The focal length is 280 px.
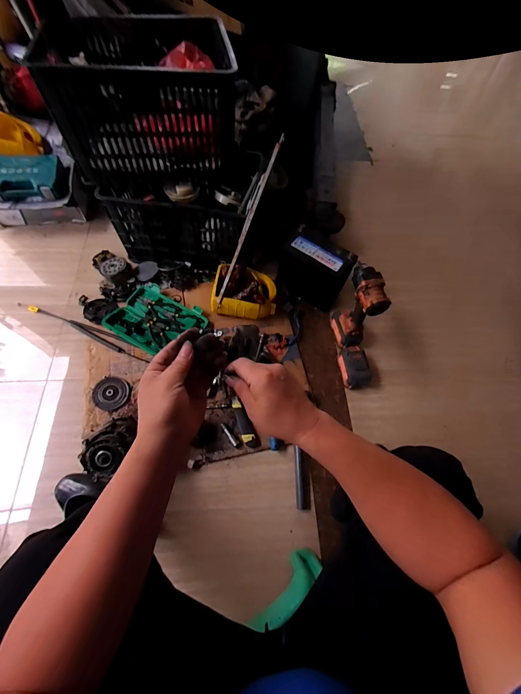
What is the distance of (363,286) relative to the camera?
0.796 m

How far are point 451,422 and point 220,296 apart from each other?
0.861 metres

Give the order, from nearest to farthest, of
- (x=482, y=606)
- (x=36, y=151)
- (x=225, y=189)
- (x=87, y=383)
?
1. (x=482, y=606)
2. (x=87, y=383)
3. (x=225, y=189)
4. (x=36, y=151)

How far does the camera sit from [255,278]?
102.4cm

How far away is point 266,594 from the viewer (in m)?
0.716

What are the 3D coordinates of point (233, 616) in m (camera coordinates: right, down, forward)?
(-0.067, 0.668, 0.697)

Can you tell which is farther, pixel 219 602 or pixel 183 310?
pixel 183 310

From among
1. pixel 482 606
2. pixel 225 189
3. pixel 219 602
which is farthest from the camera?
pixel 225 189

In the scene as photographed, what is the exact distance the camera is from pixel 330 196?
1243 mm

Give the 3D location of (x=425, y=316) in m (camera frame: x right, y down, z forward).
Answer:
(0.640, -0.119, 1.095)

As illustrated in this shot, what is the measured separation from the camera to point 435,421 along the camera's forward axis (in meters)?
0.949

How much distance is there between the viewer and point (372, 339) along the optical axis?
105.8cm

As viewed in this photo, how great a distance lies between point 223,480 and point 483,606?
26.41 inches

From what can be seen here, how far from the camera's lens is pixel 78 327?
98.1 centimetres

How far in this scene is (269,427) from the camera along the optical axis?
0.325 m

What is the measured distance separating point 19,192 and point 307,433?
1.412 meters

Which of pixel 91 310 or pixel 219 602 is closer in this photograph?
pixel 219 602

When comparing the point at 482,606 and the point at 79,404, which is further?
the point at 79,404

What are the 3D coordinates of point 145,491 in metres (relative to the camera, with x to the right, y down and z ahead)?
(-0.119, 0.150, 0.291)

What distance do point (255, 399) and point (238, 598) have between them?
2.290 feet

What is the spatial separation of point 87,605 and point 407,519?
316 mm

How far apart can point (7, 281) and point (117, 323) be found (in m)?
0.701

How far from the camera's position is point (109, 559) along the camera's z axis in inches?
10.61
